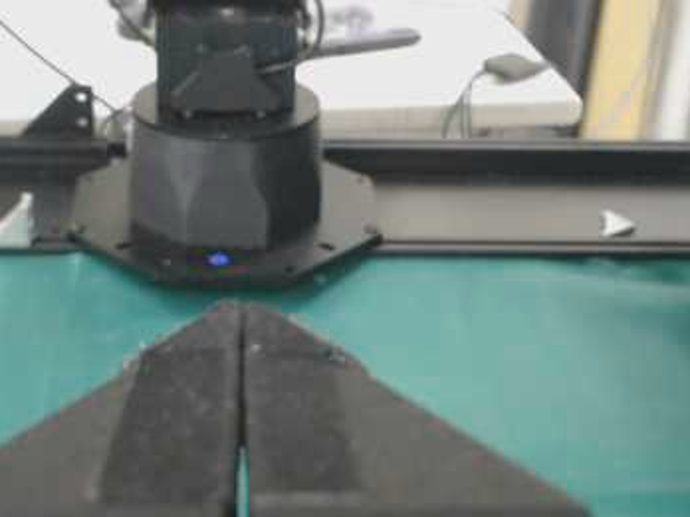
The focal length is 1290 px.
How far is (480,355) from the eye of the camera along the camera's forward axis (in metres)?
0.73

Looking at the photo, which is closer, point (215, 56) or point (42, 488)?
point (42, 488)

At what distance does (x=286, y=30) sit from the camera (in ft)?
2.48

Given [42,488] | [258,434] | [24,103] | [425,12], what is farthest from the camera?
[425,12]

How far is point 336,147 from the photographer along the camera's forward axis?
95.0 centimetres

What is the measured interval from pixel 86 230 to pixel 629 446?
36.2cm

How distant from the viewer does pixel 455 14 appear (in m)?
1.34

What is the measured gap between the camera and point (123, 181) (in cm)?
87.8

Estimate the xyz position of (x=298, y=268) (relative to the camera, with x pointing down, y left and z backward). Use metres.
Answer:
(0.006, 0.028, -0.778)

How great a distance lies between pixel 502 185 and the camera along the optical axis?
942 millimetres

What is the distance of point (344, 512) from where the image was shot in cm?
9.5

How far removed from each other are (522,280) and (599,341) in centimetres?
7.9

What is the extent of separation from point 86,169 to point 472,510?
2.818 ft

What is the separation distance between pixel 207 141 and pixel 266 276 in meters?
0.09

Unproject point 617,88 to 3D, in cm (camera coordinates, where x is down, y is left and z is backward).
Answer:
(-30.4, -48.4, -235.8)

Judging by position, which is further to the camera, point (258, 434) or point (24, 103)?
point (24, 103)

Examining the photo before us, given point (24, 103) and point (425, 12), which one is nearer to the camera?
point (24, 103)

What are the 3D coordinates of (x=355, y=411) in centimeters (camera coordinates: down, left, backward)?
(1.4, -0.1, -11.5)

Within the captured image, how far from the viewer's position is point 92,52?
1.19 meters

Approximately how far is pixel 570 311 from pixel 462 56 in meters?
0.50

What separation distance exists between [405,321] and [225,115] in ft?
0.55

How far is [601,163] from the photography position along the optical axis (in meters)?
0.97

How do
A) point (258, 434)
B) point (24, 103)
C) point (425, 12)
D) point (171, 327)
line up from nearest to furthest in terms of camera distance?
point (258, 434)
point (171, 327)
point (24, 103)
point (425, 12)
